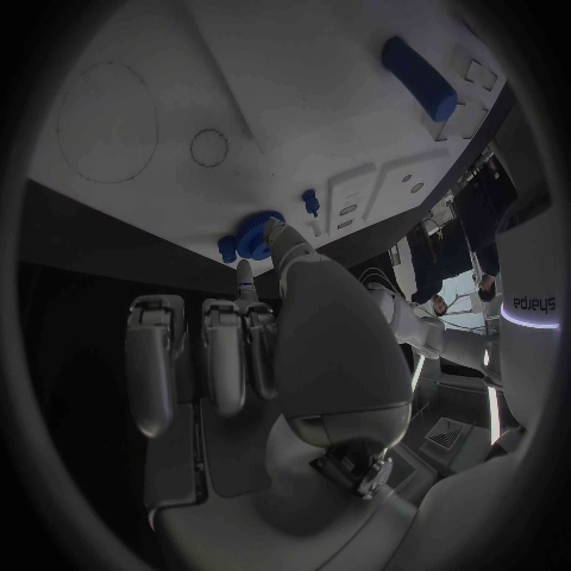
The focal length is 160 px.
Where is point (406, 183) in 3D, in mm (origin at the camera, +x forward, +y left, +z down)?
(157, -165, -108)

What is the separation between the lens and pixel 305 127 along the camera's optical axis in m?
0.072

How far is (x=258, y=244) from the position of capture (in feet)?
0.549

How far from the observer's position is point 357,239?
13.58 inches

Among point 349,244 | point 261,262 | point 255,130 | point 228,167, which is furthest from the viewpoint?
point 349,244

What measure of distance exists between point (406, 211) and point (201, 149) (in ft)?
1.222

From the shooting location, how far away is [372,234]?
346 mm

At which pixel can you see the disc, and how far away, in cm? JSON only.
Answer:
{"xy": [250, 233], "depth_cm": 15.5}

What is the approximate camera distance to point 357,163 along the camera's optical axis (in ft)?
0.409

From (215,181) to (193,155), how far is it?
0.026 metres

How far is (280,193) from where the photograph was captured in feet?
0.451

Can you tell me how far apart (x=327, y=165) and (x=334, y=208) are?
0.061 m

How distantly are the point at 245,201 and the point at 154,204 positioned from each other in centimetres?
7.7

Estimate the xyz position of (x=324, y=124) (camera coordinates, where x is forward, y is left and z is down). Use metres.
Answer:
(0.072, -0.024, -0.074)

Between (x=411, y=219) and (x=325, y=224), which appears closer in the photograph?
(x=325, y=224)

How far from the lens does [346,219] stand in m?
0.211

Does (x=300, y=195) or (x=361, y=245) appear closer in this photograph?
(x=300, y=195)

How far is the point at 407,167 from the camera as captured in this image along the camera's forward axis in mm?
125
